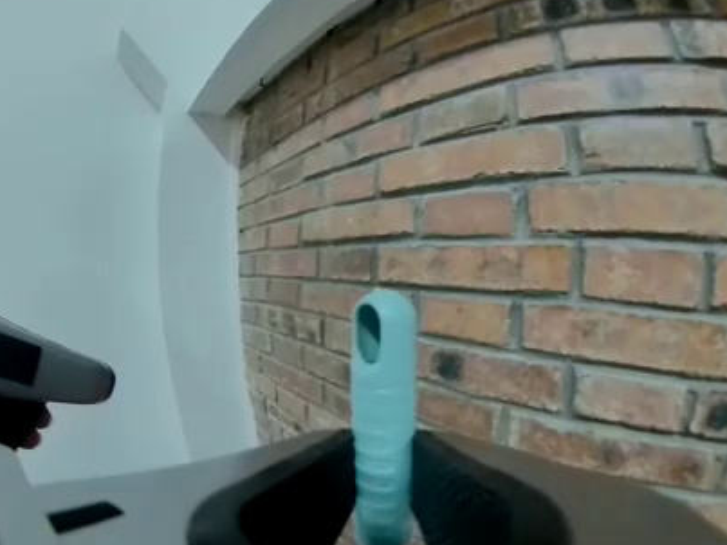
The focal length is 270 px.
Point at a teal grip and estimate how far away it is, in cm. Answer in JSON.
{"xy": [381, 318], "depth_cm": 9.7}
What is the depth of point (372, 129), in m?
0.353
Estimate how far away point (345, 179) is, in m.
0.392
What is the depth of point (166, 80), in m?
0.451
